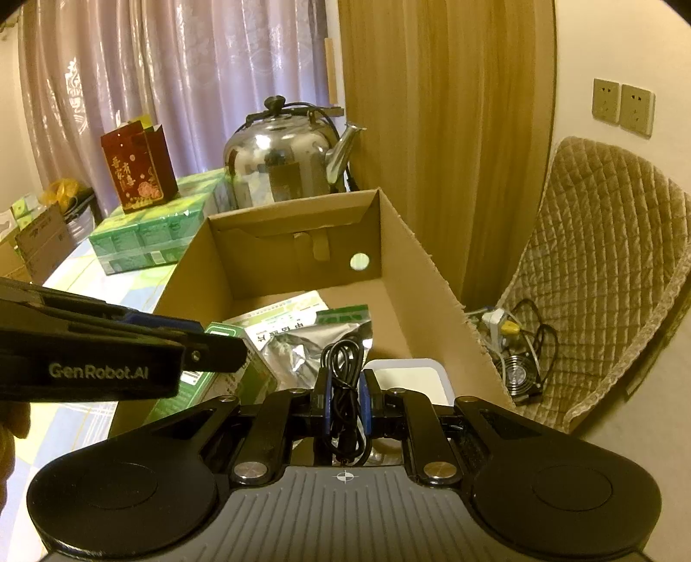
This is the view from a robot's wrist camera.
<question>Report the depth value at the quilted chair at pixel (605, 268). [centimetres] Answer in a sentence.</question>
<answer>The distance between the lens and the quilted chair at pixel (605, 268) is 43.7 centimetres.</answer>
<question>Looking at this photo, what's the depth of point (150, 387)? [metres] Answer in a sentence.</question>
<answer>Along the camera's viewing axis, point (150, 387) is 0.083 metres out.</answer>
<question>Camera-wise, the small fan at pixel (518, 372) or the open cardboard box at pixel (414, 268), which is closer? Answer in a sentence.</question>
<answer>Measured from the camera, the closer of the small fan at pixel (518, 372) and the open cardboard box at pixel (414, 268) is the open cardboard box.</answer>
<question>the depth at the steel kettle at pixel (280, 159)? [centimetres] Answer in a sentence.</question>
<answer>The z-distance from the camera to the steel kettle at pixel (280, 159) is 50.6 centimetres.</answer>
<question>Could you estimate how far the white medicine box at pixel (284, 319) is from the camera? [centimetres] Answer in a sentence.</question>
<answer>The estimated depth of the white medicine box at pixel (284, 319) from the camera is 35.6 centimetres.</answer>
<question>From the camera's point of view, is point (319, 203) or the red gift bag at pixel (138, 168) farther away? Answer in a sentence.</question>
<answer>Comparing point (319, 203) and the red gift bag at pixel (138, 168), the more distant object is the red gift bag at pixel (138, 168).</answer>
